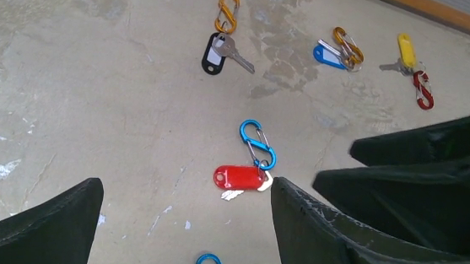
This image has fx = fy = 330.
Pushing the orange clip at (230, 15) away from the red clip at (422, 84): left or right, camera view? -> Left.
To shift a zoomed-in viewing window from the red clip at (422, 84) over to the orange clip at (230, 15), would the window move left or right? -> Left.
